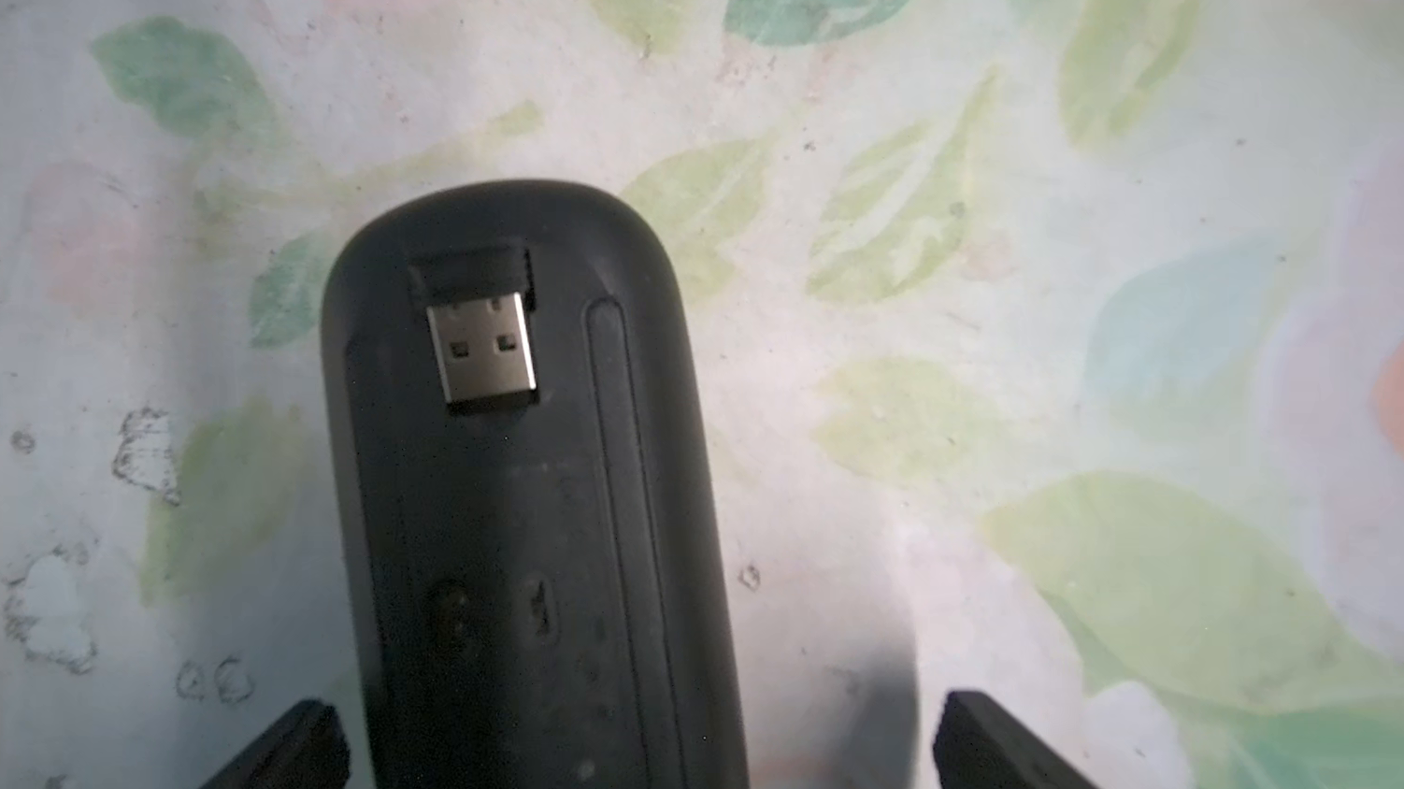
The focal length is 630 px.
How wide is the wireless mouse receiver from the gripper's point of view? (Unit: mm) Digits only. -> 12
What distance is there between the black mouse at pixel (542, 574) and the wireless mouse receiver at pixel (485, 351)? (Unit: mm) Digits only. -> 28
